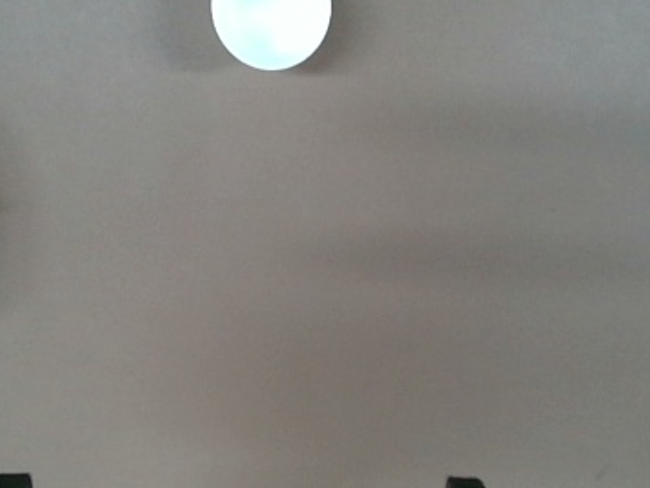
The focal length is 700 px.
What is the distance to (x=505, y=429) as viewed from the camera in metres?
0.634

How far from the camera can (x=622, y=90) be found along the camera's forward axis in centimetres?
56.4

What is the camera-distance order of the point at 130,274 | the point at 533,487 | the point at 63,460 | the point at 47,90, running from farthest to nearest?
the point at 533,487
the point at 63,460
the point at 130,274
the point at 47,90

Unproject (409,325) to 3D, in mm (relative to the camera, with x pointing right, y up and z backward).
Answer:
(71, -69, -600)

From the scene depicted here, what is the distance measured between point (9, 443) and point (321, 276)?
0.313 metres

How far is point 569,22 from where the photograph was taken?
547 mm

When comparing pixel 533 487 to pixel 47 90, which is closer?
pixel 47 90

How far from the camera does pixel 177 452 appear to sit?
61.2cm

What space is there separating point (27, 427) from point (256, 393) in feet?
0.666

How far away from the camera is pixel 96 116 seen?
531 mm

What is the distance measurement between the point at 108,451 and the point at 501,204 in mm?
400

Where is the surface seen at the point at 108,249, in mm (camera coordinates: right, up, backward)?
(-176, -4, -559)

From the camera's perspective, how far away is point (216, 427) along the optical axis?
0.609 meters

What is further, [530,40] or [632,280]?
[632,280]

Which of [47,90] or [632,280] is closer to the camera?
[47,90]

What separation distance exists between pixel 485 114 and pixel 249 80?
18.7 centimetres

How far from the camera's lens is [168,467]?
24.22 inches

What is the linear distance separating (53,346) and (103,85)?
0.223 meters

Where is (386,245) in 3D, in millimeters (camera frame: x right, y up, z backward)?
(49, -2, -580)

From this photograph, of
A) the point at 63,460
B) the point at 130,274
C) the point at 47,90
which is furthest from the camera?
the point at 63,460

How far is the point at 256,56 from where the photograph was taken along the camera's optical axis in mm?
470

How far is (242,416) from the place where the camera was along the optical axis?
23.96 inches

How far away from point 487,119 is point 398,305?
0.548ft
